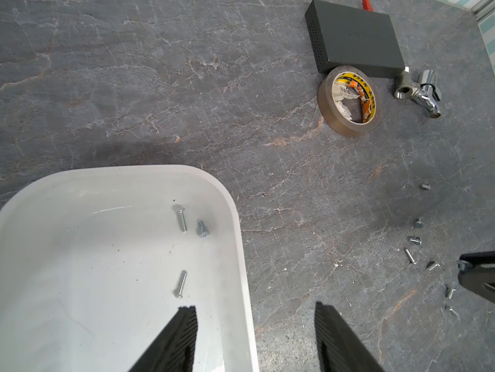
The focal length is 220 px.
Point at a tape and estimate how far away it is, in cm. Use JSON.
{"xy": [346, 84], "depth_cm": 34.0}
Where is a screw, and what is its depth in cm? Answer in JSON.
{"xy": [184, 274], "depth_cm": 22.4}
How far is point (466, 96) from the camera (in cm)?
46.0
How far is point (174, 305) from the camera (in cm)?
21.5
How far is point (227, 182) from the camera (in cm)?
26.0
